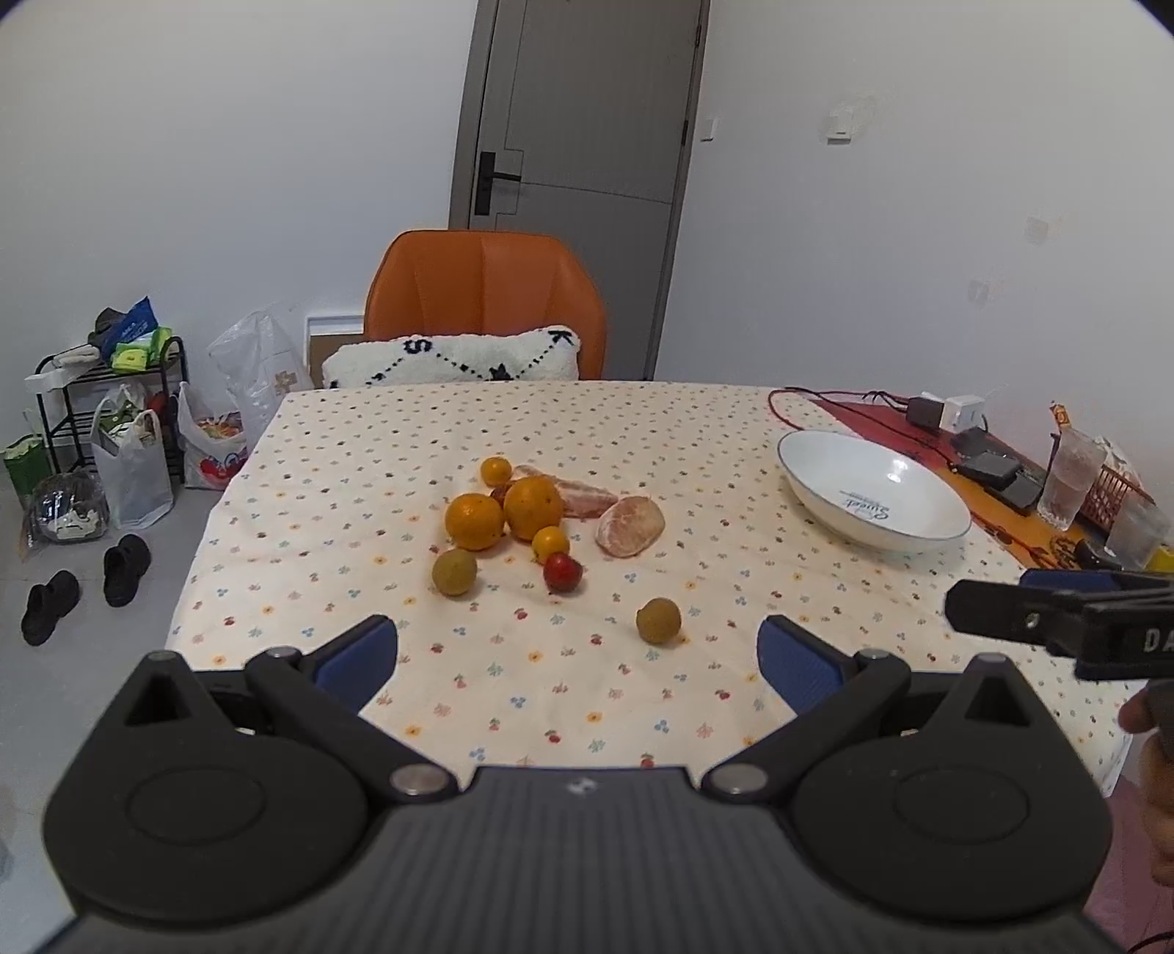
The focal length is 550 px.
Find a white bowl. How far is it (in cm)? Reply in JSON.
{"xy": [862, 488], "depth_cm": 51.0}
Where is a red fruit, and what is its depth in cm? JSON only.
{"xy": [560, 571], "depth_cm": 32.7}
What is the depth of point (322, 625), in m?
0.276
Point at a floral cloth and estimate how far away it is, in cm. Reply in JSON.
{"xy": [328, 531], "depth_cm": 35.2}
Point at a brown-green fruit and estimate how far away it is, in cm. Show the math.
Position in the image: (658, 621)
Opposite edges: (639, 634), (678, 608)
Size in pixels = √((678 - 639)² + (634 - 608)²) = 47 px
True size ≈ 2.7 cm
Depth = focal length × true size / size in pixels = 550 × 2.7 / 47 = 31.6 cm
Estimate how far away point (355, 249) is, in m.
1.649
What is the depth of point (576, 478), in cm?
46.6
